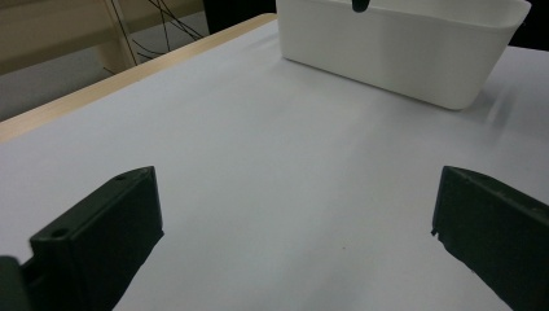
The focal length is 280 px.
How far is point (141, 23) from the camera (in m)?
1.53
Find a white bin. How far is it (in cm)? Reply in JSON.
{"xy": [420, 48], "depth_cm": 29.9}
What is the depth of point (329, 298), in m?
0.18
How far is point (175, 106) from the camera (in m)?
0.35
